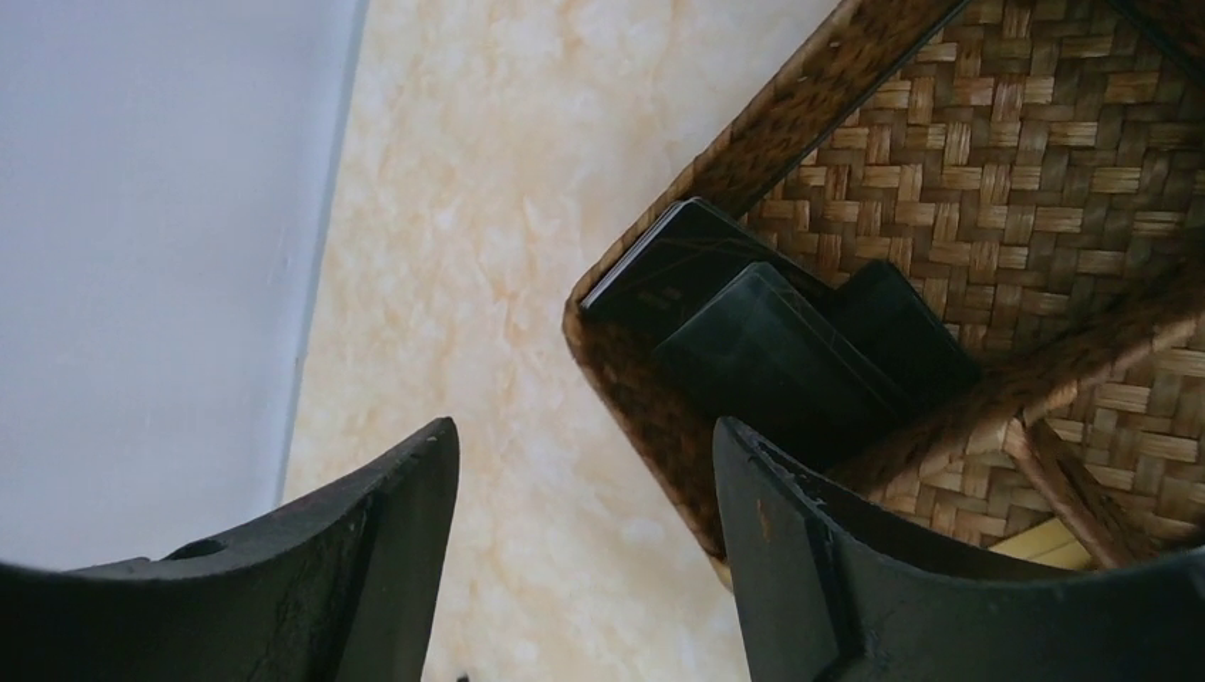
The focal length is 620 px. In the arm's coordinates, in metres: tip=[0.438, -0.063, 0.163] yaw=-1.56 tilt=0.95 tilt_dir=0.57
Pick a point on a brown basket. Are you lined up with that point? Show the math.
Brown basket: pixel (1006, 174)
Where the gripper would land, going straight down: (754, 375)
Offset right in the image ≈ 0.075 m
Offset up in the image ≈ 0.073 m
Image right, in the arm's axes = (cos(yaw), sin(yaw)) = (cos(-1.56), sin(-1.56)) = (0.011, -1.000)
Image up, in the arm's axes = (-sin(yaw), cos(yaw)) = (1.000, 0.011)
Move = offset right · image right + offset up · image up = 0.075 · (0.011, -1.000) + 0.073 · (1.000, 0.011) = (0.074, -0.074) m
Goal = tip + move = (0.438, -0.063) + (0.074, -0.074) = (0.512, -0.137) m
Distance to move = √(0.074² + (-0.074)²) = 0.105 m
Lined up (within 0.02 m)? 0.105 ≥ 0.02, so no
